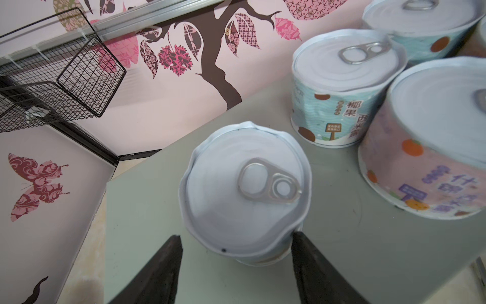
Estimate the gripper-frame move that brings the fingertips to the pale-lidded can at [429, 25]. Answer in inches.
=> right by 5.7, up by 4.1, forward by 3.4
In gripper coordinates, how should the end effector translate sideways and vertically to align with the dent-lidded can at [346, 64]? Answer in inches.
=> right by 3.3, up by 3.1
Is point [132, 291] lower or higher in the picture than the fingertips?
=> lower
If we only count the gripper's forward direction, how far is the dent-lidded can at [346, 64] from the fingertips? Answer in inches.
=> 2.9
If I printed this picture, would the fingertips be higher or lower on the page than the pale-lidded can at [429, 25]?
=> lower
